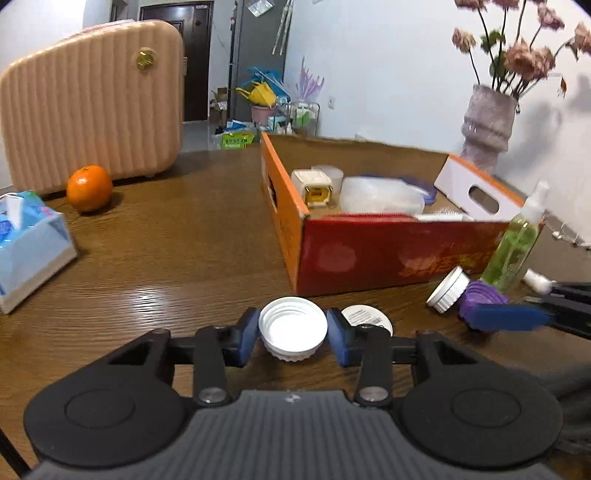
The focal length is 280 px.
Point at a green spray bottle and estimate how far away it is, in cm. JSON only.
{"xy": [517, 244], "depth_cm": 19.2}
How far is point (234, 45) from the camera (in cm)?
222.1
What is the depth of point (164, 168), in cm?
36.5
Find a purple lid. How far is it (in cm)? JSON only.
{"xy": [480, 295], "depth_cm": 20.0}
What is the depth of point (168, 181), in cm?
36.2
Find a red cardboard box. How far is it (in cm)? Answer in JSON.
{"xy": [388, 251], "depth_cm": 19.9}
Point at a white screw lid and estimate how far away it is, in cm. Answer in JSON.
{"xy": [293, 327], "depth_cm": 14.8}
